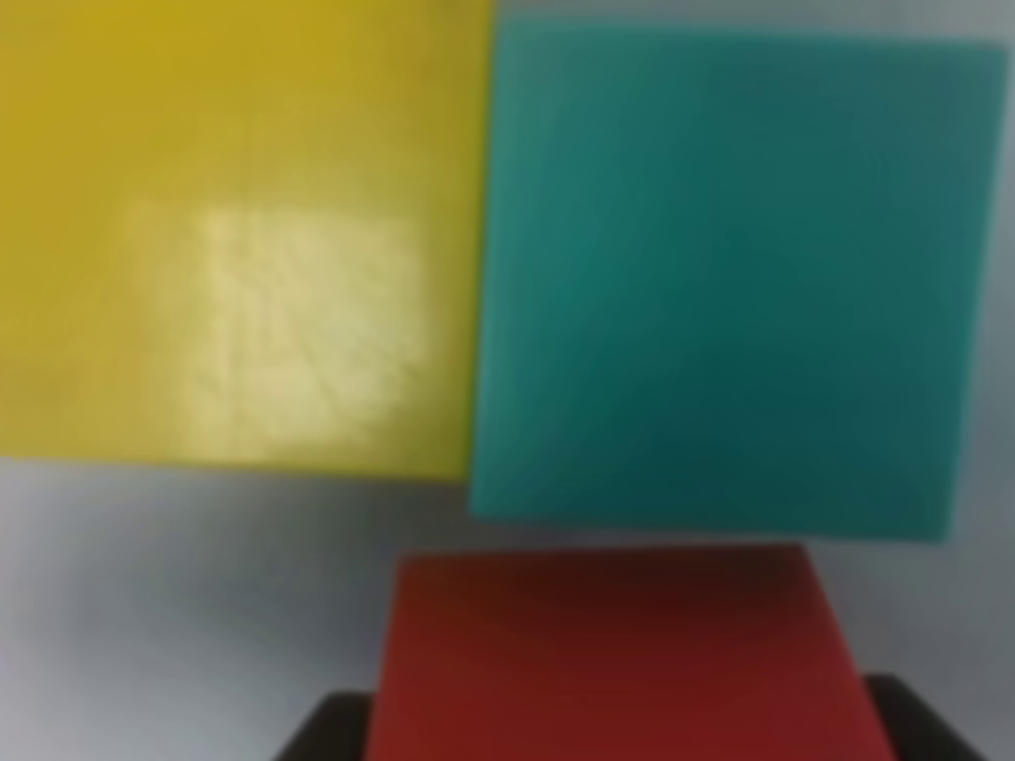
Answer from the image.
1. Would it be a mistake to describe the yellow cube at (218, 201) as being to the left of the red cube at (629, 728) in this photo?
A) no
B) yes
A
2. Which is horizontally closer to the image's left edge, the yellow cube at (218, 201) or the teal cube at (734, 275)?
A) the teal cube
B) the yellow cube
B
